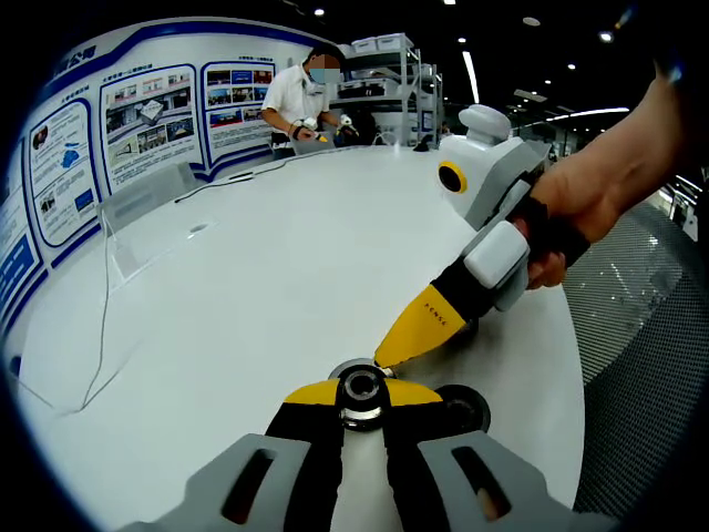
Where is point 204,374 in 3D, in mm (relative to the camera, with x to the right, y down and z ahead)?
(-122, 79, 141)

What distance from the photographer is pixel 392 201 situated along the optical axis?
0.436m

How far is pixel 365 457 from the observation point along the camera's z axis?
0.101 metres

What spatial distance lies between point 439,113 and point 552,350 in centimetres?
423.8

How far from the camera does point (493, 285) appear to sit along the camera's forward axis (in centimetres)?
11.2

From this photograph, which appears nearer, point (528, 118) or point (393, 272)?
point (393, 272)

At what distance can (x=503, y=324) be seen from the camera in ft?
0.574

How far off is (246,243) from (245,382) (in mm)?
231

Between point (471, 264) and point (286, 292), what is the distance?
0.562ft

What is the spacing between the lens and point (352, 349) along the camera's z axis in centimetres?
16.6

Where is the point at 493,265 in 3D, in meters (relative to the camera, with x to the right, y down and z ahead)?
(0.071, -0.004, 0.112)

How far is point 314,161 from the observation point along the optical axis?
98.3cm

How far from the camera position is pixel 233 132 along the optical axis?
1.798 m

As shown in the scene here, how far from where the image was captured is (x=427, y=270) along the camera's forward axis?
243mm

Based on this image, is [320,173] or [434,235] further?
[320,173]

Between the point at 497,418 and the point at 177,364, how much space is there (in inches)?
9.70

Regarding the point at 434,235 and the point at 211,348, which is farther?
the point at 434,235

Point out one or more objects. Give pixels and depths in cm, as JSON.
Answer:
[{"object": "wheel", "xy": [464, 408], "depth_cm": 10.3}]
